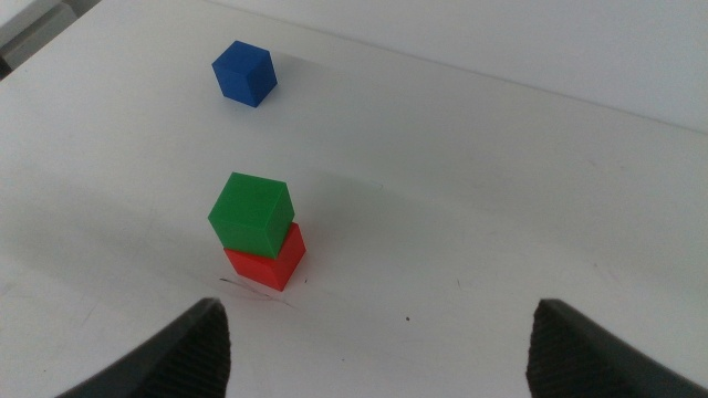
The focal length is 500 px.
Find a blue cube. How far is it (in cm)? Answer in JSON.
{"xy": [245, 71], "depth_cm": 59.5}
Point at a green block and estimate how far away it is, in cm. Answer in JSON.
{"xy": [251, 215], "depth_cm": 40.6}
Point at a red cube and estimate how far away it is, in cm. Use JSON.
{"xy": [263, 270], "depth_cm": 45.5}
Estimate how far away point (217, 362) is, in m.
0.108
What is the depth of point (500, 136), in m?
0.574
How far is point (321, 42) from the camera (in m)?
0.705
